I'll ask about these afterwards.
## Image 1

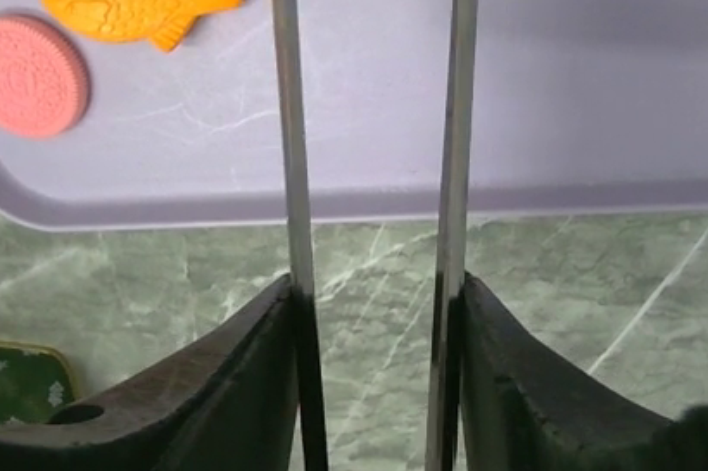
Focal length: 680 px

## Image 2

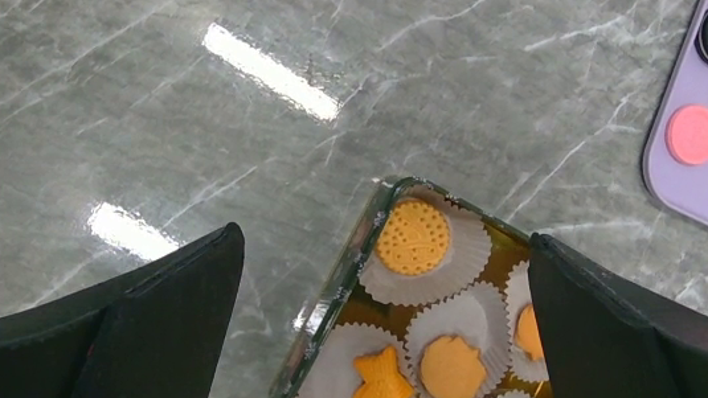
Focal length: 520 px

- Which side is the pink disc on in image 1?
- left
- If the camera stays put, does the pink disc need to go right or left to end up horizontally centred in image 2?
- left
